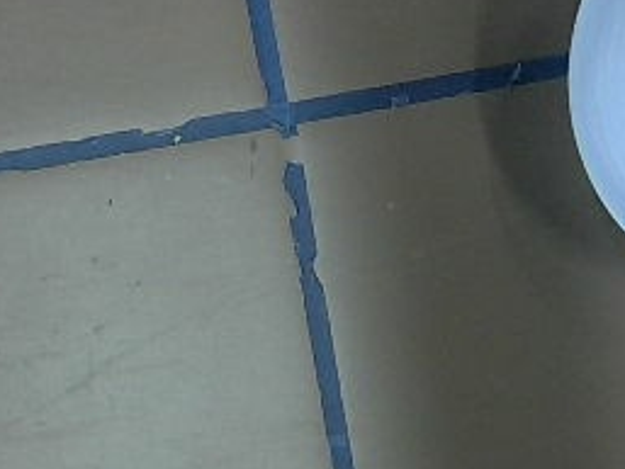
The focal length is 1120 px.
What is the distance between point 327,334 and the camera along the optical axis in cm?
52.0

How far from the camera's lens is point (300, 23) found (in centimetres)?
49.4

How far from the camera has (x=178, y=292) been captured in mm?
515

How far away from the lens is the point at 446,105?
1.645ft

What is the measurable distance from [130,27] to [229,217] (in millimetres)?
95

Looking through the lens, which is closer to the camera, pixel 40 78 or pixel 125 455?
pixel 40 78

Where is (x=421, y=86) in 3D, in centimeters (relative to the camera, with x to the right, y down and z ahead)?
(4.8, -6.5, 50.0)

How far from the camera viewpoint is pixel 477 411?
0.527 meters

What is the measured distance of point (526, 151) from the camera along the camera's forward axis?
1.660 ft

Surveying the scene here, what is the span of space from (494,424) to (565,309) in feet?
0.206

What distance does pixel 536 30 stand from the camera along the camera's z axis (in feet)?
1.629

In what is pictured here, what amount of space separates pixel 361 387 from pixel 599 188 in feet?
0.462

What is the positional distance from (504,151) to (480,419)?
0.126 meters

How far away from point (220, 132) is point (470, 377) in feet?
0.532

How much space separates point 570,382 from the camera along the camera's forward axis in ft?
1.725

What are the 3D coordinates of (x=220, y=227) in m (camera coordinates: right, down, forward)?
(-0.042, -0.003, 0.510)

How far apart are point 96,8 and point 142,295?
0.427ft

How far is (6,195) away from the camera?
0.506 m

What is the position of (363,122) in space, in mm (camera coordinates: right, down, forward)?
(23, -50, 502)
